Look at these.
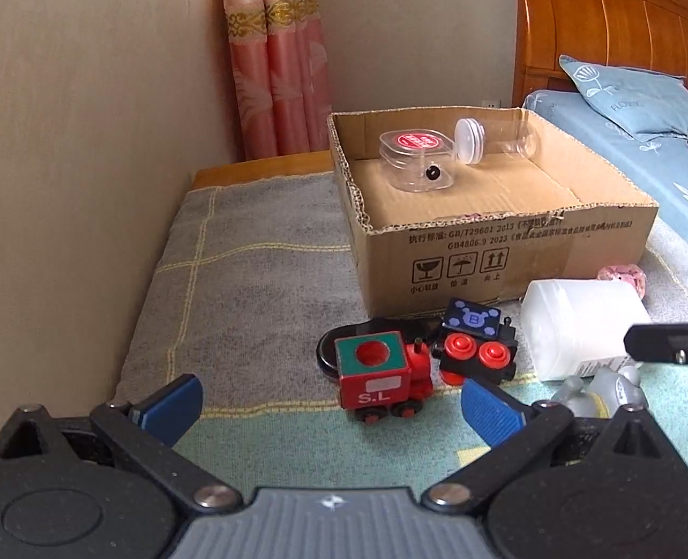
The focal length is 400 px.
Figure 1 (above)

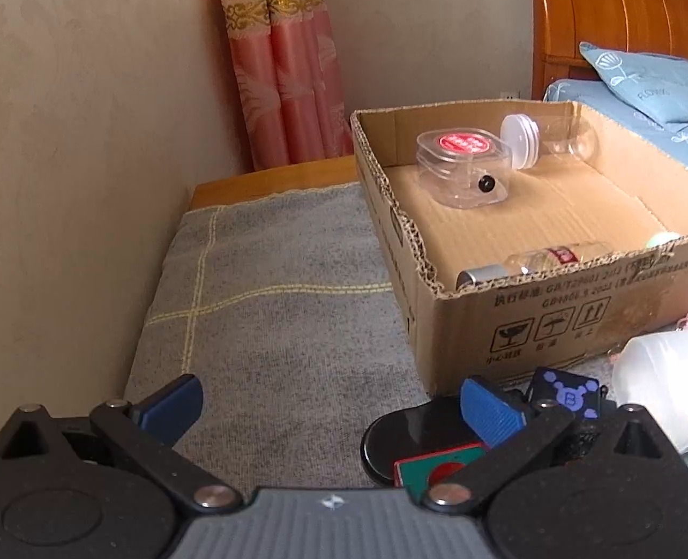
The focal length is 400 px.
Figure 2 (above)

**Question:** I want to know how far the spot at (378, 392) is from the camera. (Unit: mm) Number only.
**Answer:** 203

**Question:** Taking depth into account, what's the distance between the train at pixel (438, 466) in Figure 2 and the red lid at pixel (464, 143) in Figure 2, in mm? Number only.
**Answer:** 258

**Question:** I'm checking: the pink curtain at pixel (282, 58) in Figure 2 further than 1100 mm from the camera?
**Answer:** no

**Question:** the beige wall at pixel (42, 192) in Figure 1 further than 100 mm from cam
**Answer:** yes

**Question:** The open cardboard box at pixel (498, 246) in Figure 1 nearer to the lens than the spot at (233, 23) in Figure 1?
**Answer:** yes

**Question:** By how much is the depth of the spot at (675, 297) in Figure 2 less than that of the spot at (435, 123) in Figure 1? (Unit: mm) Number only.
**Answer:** 253

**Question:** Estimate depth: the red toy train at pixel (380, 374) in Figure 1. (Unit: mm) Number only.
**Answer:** 193

